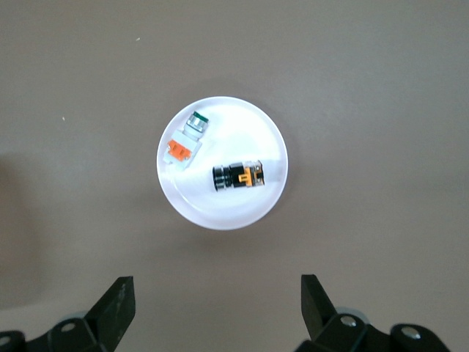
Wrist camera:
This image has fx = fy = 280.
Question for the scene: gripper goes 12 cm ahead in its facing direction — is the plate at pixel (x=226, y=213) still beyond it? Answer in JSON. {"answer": true}
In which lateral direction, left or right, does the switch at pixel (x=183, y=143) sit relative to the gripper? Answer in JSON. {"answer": "left"}
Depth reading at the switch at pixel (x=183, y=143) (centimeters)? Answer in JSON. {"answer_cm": 38.5}
